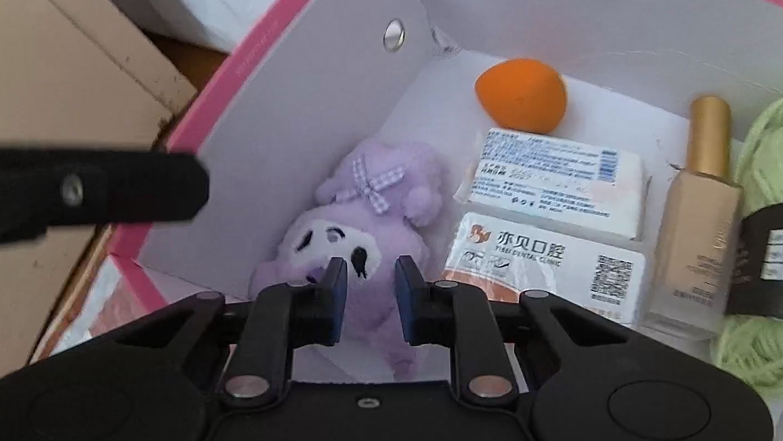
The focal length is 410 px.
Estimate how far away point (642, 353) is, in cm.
5.8
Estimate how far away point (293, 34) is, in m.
0.172
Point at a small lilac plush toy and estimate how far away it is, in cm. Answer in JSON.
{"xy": [399, 179], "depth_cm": 18.6}
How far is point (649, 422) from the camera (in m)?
0.042
